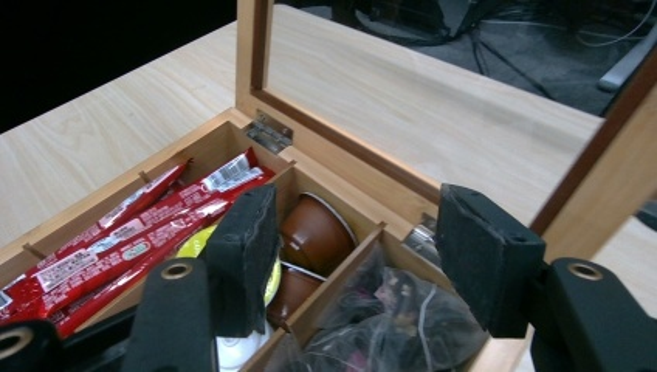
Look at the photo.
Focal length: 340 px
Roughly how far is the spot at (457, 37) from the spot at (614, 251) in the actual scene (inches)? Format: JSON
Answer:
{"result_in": 62.4}
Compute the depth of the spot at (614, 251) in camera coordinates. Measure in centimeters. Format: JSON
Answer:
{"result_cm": 23.7}
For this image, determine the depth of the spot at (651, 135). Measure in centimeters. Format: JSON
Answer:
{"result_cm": 10.5}
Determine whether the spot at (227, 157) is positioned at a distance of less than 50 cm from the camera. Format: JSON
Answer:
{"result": true}
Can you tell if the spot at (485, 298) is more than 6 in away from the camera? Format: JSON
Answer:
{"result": false}
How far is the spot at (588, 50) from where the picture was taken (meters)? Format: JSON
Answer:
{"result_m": 1.454}
